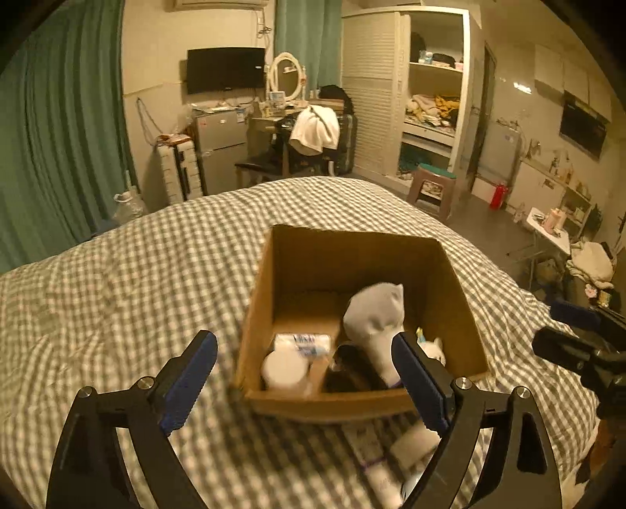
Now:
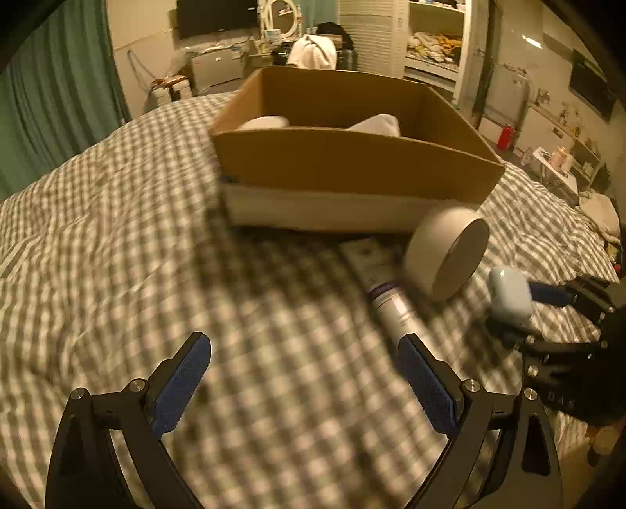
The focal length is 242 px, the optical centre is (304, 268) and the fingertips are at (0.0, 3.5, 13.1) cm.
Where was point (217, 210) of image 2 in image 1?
[237, 387]
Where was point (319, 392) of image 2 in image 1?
out of view
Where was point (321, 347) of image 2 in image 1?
[324, 505]
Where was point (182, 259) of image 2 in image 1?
[213, 436]
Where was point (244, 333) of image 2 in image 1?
[271, 498]
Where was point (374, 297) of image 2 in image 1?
[365, 468]
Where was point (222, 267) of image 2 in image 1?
[249, 449]
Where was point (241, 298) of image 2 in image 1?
[265, 473]
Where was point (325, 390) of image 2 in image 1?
out of view
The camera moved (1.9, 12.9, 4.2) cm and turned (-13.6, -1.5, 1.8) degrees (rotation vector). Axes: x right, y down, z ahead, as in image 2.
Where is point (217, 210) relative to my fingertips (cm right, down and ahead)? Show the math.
Same point in image 1: (237, 387)
Lens distortion: too large to triangulate
Depth by eye ≈ 21.7 cm
Right of the camera ≈ -8.3 cm
Down from the camera ≈ -5.6 cm
From the fingertips = (right, down, depth) - fingertips = (-8.3, -5.6, 21.7) - (0.0, 3.5, 13.1) = (-8.3, -9.1, 8.6) cm
Would the fingertips close on that exact spot? no
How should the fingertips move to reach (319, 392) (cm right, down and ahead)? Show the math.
Same point in image 1: out of view, so can't triangulate
Depth by eye ≈ 13.0 cm
Right of the camera ≈ 0.9 cm
Down from the camera ≈ 7.3 cm
From the fingertips = (right, down, depth) - fingertips = (0.9, 7.3, 13.0) - (0.0, 3.5, 13.1) = (0.9, 3.8, -0.1) cm
Would the fingertips close on that exact spot? no
